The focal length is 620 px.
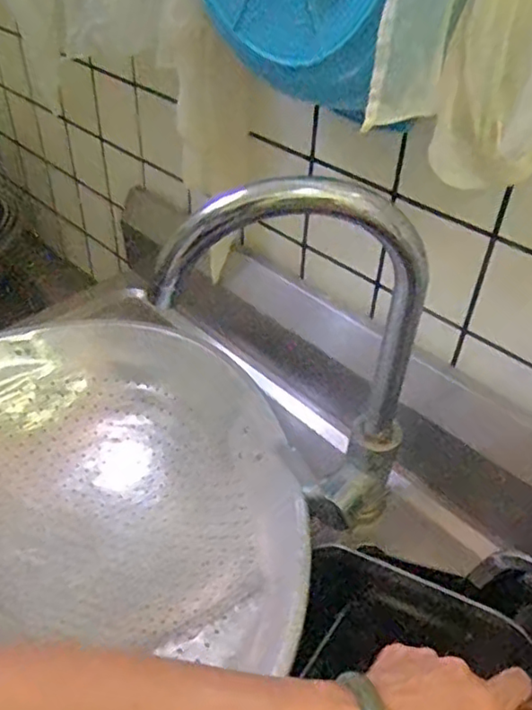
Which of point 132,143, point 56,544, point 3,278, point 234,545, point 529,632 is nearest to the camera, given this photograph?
point 529,632

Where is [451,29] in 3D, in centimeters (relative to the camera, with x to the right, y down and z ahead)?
(10.4, -18.4, 35.5)

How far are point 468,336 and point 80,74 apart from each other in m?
0.612

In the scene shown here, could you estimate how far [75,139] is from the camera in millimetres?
955

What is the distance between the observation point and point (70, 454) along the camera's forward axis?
30.22 inches

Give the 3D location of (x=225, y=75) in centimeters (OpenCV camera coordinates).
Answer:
(-4.0, -27.3, 60.6)

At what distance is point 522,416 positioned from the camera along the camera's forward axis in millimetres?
608

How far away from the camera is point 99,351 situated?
78.8cm

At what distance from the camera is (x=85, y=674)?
339 mm

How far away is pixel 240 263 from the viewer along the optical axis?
2.405 feet

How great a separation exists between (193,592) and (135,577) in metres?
0.080

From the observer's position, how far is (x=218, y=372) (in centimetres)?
75.4

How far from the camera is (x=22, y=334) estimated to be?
30.80 inches

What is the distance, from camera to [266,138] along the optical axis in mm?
636

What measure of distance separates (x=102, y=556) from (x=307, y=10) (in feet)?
1.833

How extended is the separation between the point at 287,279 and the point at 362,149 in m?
0.170

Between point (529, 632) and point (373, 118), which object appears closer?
point (373, 118)

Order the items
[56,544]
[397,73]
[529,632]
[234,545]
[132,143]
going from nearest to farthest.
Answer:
[397,73]
[529,632]
[234,545]
[56,544]
[132,143]

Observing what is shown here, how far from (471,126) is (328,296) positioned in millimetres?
347

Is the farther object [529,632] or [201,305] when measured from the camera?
[201,305]

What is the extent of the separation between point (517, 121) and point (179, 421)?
0.509 meters

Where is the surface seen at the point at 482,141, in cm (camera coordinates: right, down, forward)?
(13.3, -13.2, 39.1)

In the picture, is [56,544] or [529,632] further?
[56,544]
